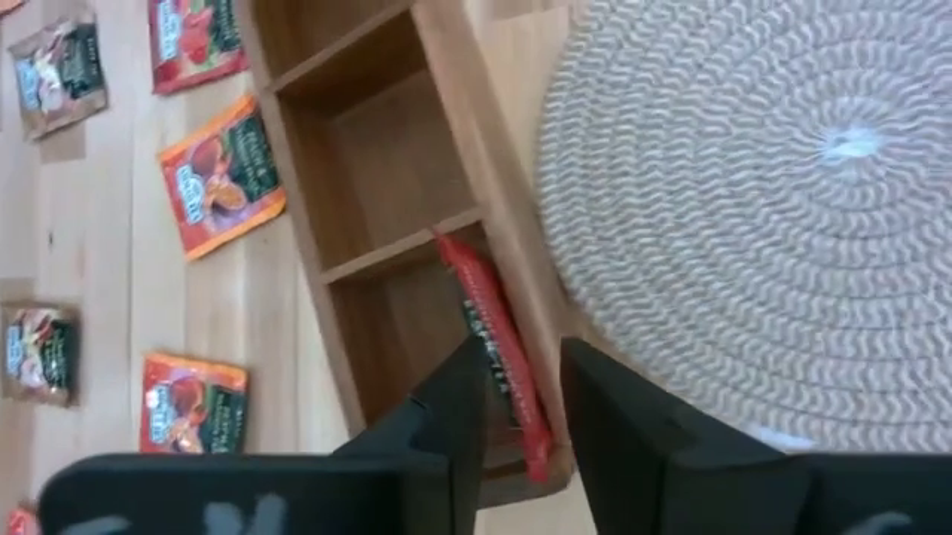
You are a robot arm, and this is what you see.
is it lined up with the wooden tray at pixel (397, 164) within 2 centimeters or not
Nope.
Could you estimate how far the red sachet at pixel (473, 269) is from the fingertips of the gripper, in cm? A rough figure will do.
5 centimeters.
What is the projected distance from the fingertips to the wooden tray at pixel (397, 164) along the approach direction, in cm? A rough figure will do.
12 centimeters.
